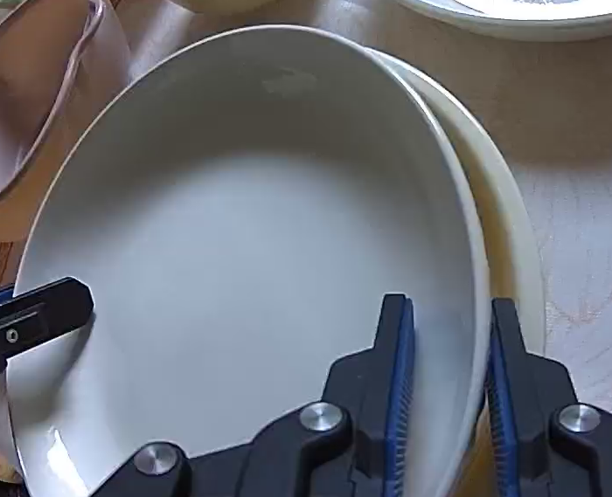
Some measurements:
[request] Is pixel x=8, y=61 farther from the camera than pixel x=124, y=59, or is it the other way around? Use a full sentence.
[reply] Between pixel x=8, y=61 and pixel x=124, y=59, the greater distance from the camera belongs to pixel x=8, y=61.
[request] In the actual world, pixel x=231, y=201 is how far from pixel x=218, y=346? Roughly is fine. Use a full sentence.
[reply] The distance from pixel x=231, y=201 to pixel x=218, y=346 is 2 in.
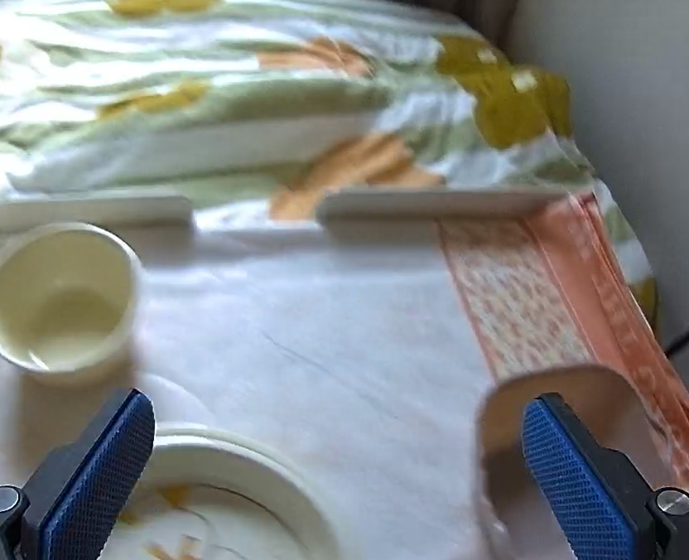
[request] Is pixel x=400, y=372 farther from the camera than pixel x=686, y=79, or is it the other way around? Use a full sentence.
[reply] Between pixel x=400, y=372 and pixel x=686, y=79, the greater distance from the camera belongs to pixel x=686, y=79.
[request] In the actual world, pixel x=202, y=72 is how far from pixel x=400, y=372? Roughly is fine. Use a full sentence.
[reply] The distance from pixel x=202, y=72 to pixel x=400, y=372 is 28 in.
